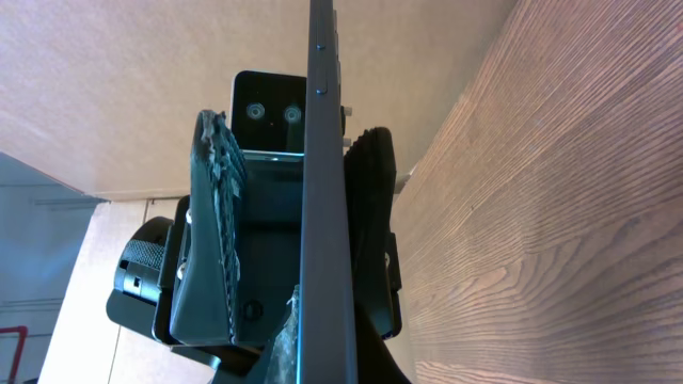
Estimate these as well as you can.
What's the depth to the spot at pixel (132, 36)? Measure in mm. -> 396
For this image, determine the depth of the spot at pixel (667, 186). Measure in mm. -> 230
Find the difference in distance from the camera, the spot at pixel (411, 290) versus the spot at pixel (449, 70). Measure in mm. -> 295
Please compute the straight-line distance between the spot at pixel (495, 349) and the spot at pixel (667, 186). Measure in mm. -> 305
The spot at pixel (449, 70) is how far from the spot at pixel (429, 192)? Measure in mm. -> 236
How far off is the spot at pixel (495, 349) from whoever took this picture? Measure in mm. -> 450
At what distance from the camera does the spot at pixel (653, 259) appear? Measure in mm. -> 242
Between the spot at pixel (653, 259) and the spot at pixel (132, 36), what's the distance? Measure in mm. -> 535
